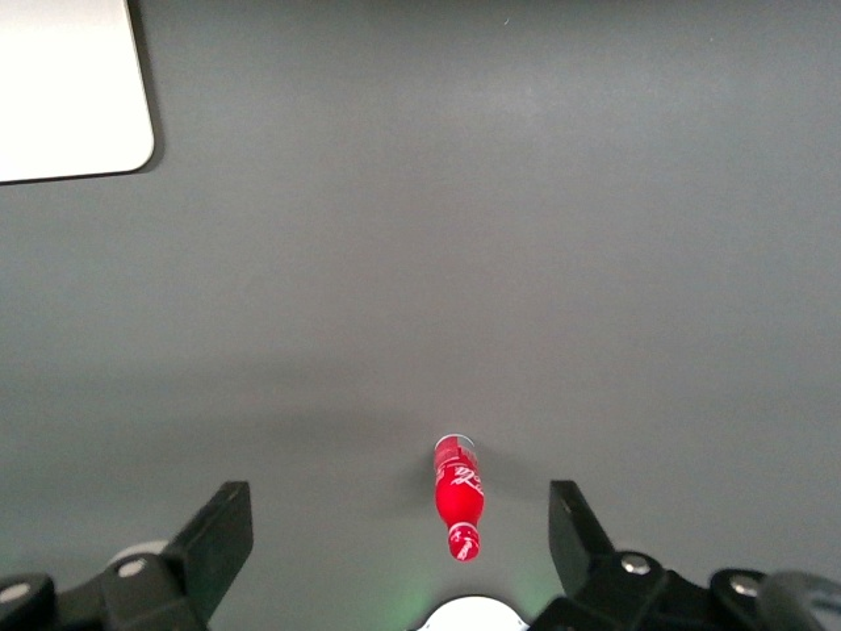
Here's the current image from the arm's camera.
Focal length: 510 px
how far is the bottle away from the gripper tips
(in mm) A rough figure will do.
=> 389 mm
